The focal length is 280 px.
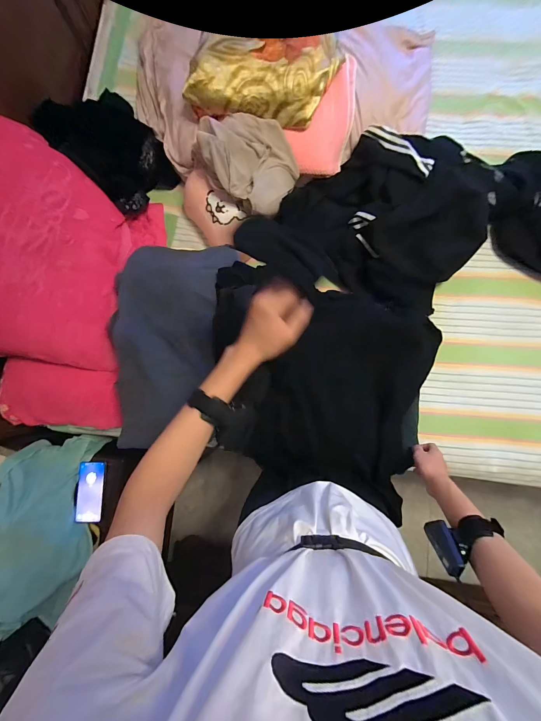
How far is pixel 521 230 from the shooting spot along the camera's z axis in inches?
31.62

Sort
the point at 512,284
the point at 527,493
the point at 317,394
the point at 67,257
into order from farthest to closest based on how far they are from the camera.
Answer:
the point at 527,493
the point at 512,284
the point at 67,257
the point at 317,394

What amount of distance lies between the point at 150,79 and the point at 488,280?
1.214m

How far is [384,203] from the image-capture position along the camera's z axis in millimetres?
769

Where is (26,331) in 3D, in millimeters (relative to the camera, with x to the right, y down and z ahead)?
(-621, -73, 710)

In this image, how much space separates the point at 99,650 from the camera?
0.603 ft

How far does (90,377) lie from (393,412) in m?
0.786

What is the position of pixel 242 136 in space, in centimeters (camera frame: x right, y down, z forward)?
(-7.0, -56.7, 70.6)

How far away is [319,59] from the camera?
26.08 inches

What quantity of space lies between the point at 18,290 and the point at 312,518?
0.862 metres

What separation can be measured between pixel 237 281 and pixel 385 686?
653 mm

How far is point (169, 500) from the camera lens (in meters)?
0.355

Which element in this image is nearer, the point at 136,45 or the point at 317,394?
the point at 317,394

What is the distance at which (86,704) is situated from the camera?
158 millimetres

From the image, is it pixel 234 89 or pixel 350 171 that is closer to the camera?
pixel 234 89

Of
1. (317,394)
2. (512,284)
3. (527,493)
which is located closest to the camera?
(317,394)

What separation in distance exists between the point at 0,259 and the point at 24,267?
5.4 centimetres

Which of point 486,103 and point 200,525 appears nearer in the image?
point 486,103

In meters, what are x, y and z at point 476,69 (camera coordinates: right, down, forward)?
(0.660, -0.934, 0.896)

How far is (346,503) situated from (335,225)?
0.737 metres

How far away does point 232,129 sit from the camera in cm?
69.9

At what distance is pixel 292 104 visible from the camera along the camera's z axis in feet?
2.265

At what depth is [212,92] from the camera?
0.724 metres
